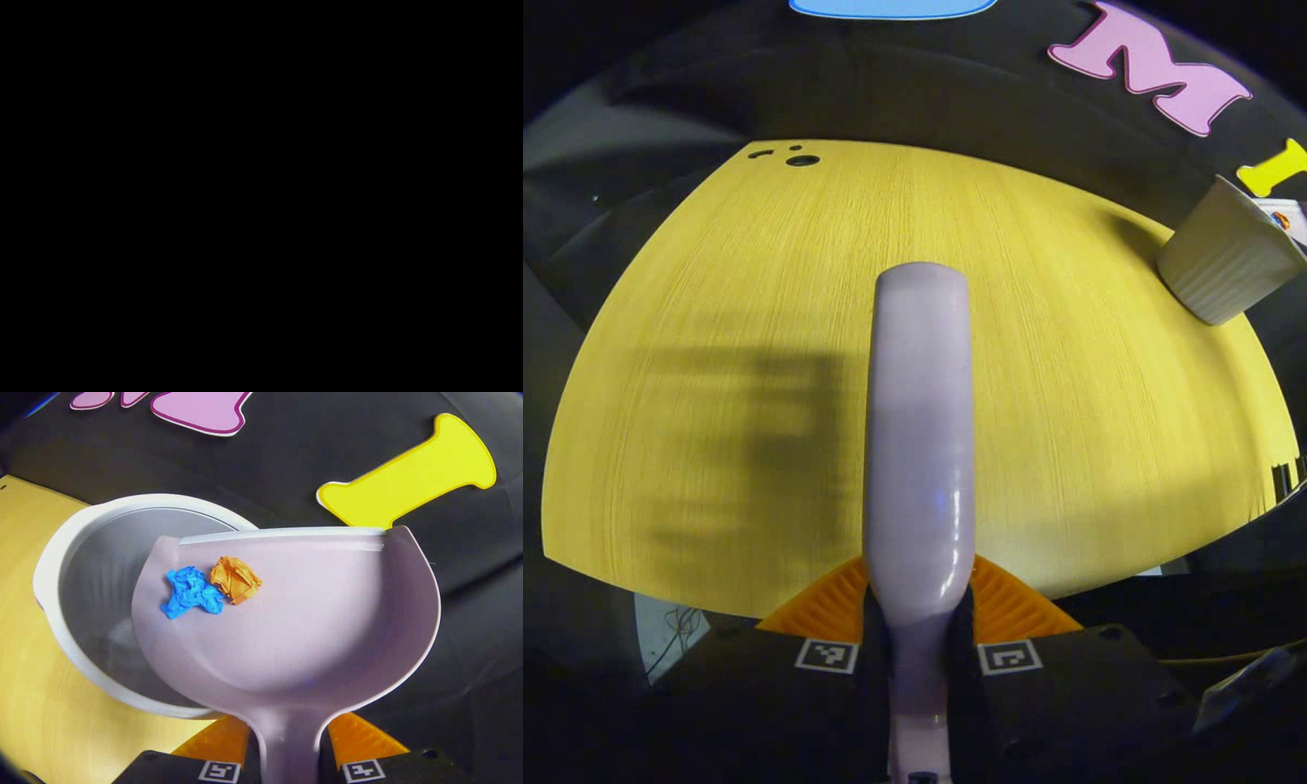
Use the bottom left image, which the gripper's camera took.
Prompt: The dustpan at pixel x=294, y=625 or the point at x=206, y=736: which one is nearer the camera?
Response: I'd say the point at x=206, y=736.

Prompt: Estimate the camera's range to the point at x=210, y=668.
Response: Approximately 14.9 cm.

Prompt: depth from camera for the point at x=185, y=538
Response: Maybe 19.0 cm.

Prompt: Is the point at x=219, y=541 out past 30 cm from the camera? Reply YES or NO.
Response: NO.

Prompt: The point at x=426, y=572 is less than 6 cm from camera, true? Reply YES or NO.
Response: NO.

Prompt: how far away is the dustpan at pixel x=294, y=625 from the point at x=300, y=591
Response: Close to 2.8 cm.

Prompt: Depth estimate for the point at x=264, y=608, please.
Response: It's 16.4 cm away.

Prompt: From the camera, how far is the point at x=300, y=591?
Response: Maybe 16.5 cm.

